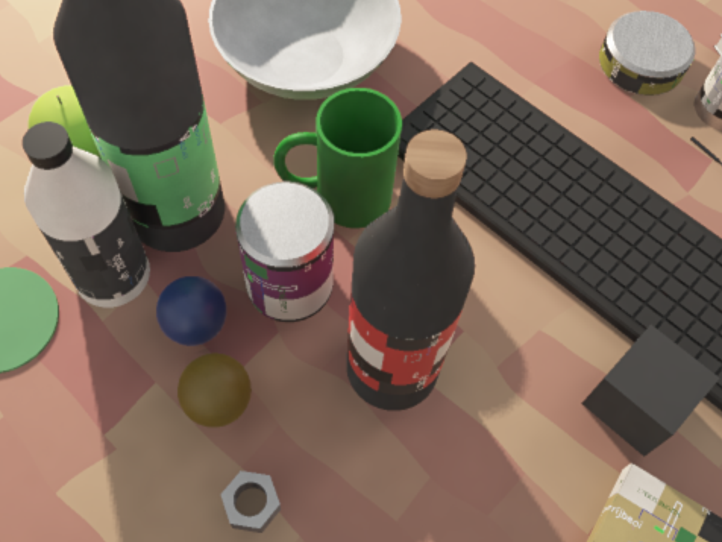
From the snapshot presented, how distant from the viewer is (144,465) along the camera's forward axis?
0.634 m

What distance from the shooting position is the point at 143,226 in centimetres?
68.7

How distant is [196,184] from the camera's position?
2.127 feet

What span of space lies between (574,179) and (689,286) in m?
0.135

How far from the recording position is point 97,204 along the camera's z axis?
0.574 m

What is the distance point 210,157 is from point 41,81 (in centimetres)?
26.5

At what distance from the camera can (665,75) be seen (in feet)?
2.589

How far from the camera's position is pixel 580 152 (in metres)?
0.763

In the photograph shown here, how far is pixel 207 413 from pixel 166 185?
17.6 centimetres

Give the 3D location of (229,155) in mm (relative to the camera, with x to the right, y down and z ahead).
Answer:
(-124, -109, 768)

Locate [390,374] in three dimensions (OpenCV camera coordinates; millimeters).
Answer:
(21, 73, 588)

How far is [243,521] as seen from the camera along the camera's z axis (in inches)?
23.57

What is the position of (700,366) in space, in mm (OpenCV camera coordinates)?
(252, 71, 625)

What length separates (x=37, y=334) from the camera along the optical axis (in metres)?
0.675

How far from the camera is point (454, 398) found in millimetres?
669
